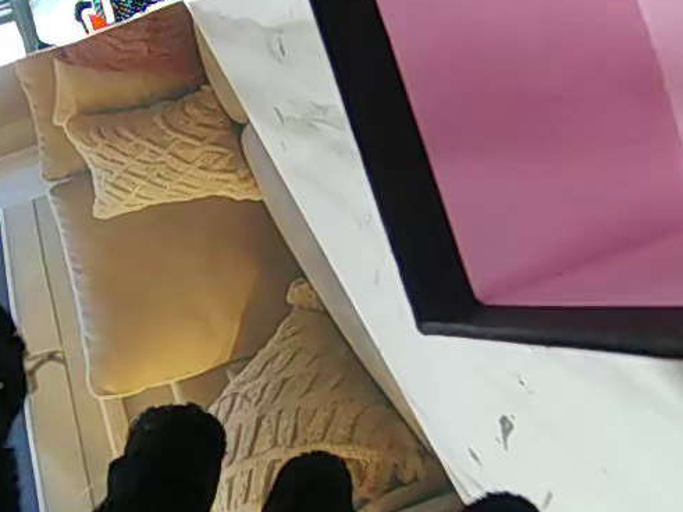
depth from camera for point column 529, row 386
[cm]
31.9 cm
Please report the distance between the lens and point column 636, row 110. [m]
0.193 m
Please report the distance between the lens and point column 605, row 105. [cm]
19.1 cm
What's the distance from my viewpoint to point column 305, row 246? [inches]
28.3 in
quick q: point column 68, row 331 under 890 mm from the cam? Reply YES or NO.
YES
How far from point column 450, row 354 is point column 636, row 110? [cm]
21.6 cm
